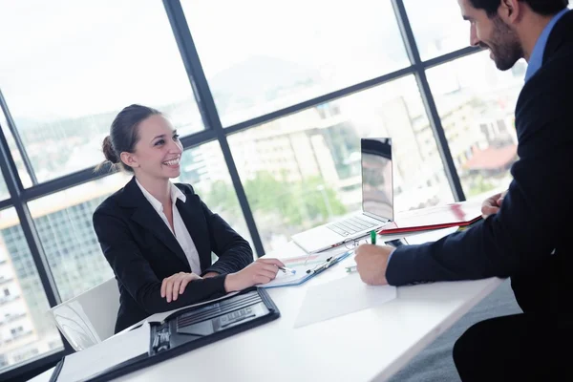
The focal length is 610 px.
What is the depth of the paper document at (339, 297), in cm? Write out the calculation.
Edges: (295, 319), (396, 291)
True size: about 24.7 cm
Size in the image = sqrt((396 - 295)^2 + (319 - 291)^2) = 105 px
Distance = focal length * true size / size in the image = 610 * 24.7 / 105 = 143.5 cm
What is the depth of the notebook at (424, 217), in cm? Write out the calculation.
Edges: (383, 228), (481, 216)
True size: about 32.2 cm
Size in the image = sqrt((481 - 383)^2 + (228 - 216)^2) = 99 px
Distance = focal length * true size / size in the image = 610 * 32.2 / 99 = 198.4 cm
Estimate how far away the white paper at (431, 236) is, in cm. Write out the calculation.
Edges: (404, 238), (458, 229)
True size: about 16.1 cm
Size in the image = sqrt((458 - 404)^2 + (238 - 229)^2) = 55 px
Distance = focal length * true size / size in the image = 610 * 16.1 / 55 = 178.6 cm
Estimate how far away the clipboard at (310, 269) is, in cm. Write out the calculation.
Edges: (258, 286), (352, 251)
True size: about 30.0 cm
Size in the image = sqrt((352 - 258)^2 + (286 - 251)^2) = 100 px
Distance = focal length * true size / size in the image = 610 * 30.0 / 100 = 183.0 cm
